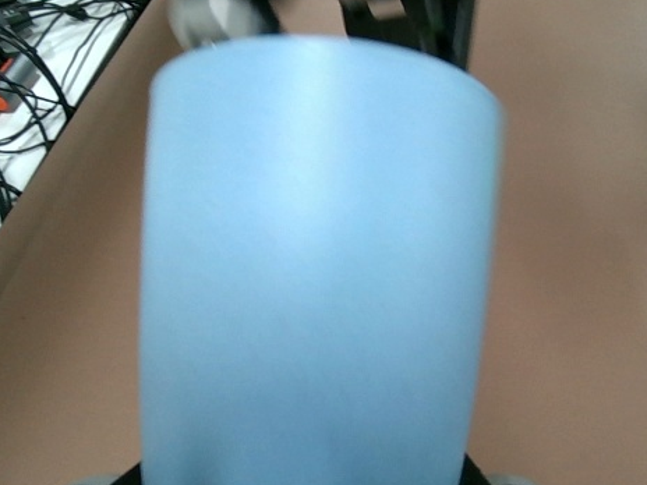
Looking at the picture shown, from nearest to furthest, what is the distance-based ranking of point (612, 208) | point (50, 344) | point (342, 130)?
point (342, 130) < point (50, 344) < point (612, 208)

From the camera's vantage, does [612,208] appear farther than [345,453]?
Yes

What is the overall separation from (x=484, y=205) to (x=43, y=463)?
48.4 cm

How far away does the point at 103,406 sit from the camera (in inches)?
19.22

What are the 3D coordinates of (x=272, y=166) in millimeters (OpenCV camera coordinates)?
(-7, -11, 79)

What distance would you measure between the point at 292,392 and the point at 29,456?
0.475m

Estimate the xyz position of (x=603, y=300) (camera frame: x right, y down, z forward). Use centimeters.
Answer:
(31.3, 6.5, 58.9)

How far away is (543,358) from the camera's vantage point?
1.771 feet

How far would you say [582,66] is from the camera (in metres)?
0.859

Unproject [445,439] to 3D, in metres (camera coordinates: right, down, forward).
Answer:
(0.021, 0.034, 0.093)

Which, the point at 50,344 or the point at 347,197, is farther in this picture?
the point at 50,344

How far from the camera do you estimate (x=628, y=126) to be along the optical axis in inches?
30.44

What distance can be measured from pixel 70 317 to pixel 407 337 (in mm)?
526

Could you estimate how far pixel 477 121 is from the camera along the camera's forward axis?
3.62 inches

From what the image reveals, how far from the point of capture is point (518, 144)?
736 mm

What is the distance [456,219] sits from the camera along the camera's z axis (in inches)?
3.50

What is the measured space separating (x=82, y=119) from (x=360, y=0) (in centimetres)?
53.6

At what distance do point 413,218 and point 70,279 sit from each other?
552 millimetres

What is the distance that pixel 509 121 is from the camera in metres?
0.764

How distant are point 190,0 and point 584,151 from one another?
0.660 metres

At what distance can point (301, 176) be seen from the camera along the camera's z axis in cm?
7.9

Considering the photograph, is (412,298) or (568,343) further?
(568,343)

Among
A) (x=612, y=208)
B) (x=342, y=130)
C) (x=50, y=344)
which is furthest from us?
(x=612, y=208)
